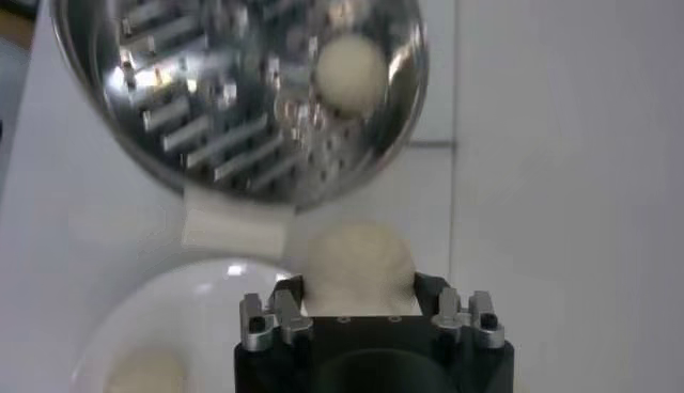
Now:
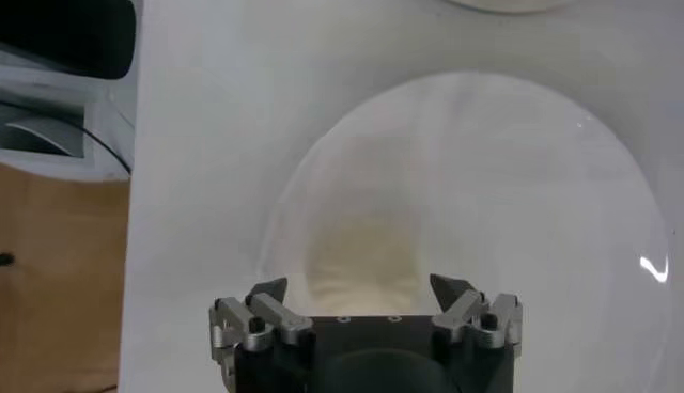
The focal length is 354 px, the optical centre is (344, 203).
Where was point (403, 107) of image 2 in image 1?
[176, 282]
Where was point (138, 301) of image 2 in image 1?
out of view
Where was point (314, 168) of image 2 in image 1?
[114, 324]
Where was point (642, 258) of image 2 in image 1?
hidden
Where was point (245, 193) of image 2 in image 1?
[67, 339]
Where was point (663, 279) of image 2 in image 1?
hidden
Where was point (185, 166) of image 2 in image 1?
[20, 324]
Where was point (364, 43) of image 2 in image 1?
[160, 237]
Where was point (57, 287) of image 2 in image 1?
out of view
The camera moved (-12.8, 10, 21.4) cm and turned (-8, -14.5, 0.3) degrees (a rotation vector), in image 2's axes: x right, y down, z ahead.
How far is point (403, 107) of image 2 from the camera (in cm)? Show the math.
In image 1: (176, 282)
Lens distortion: small
With the camera's turn undone = (176, 282) rotated by (8, 14.5, -0.3) degrees = (278, 228)
Parallax in x = 278 - 403 = -125 px
Pixels from centre = 278 - 344 = -66 px
Depth = (focal length * move right - pixels from centre * move ahead) / parallax = (354 * (-12.8) - (-66) * 21.4) / (-125) = (-4531.2 - (-1412.4)) / (-125) = -3118.8 / (-125) = 25.0 cm
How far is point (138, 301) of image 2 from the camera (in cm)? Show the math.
In image 1: out of view, so can't triangulate
Depth by eye ~ 25.2 cm
